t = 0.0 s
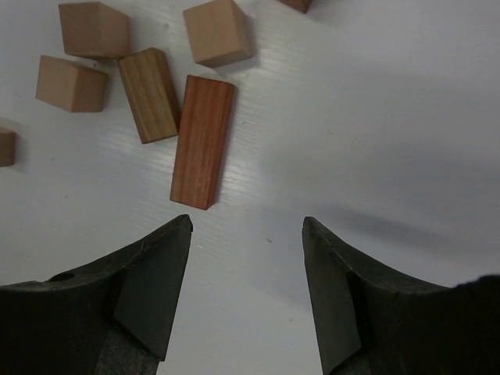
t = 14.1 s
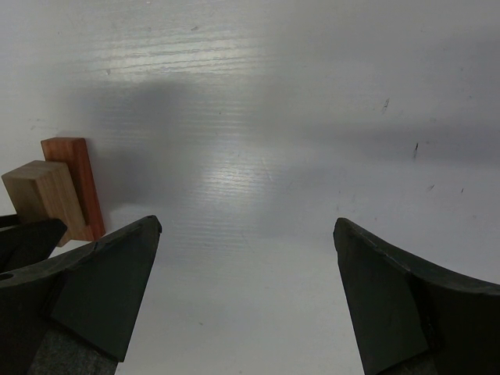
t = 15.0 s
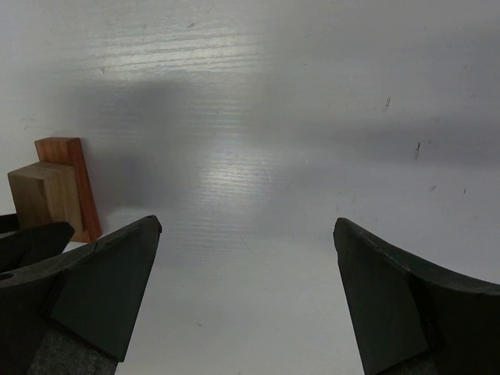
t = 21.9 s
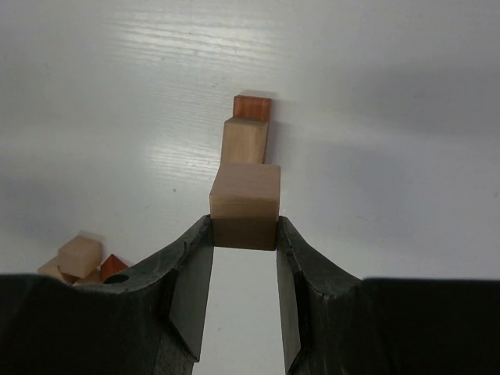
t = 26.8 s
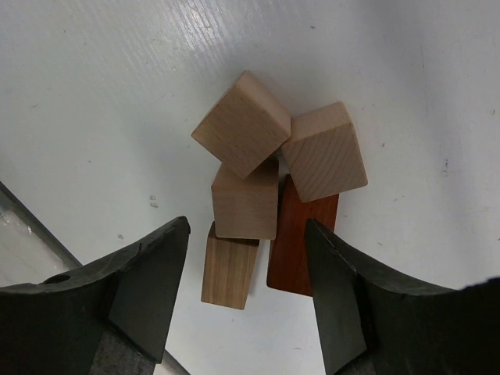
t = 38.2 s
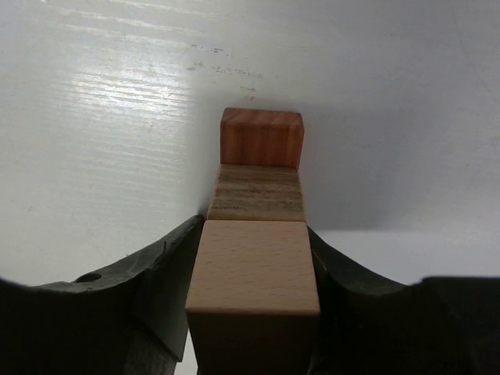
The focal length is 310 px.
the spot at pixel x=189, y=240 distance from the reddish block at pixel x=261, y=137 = 5 cm.
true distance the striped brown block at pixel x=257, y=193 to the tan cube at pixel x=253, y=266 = 3 cm.
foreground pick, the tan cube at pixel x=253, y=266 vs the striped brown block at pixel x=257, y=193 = The tan cube.
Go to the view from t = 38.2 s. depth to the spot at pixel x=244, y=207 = 9 cm.
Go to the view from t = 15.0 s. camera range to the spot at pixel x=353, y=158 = 21 cm.
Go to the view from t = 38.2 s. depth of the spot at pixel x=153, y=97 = 11 cm.
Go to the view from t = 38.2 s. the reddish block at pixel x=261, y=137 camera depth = 11 cm.
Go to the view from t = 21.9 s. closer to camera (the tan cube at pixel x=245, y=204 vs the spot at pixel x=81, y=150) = The tan cube at pixel x=245, y=204.
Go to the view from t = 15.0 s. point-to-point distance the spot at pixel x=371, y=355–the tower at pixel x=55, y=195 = 23 cm.
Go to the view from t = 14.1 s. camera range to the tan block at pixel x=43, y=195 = 22 cm.
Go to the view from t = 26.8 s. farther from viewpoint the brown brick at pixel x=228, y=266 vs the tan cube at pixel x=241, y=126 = The brown brick.
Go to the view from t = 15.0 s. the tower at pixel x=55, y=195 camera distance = 22 cm.
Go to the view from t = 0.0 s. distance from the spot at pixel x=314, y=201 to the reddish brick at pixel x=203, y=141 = 9 cm.
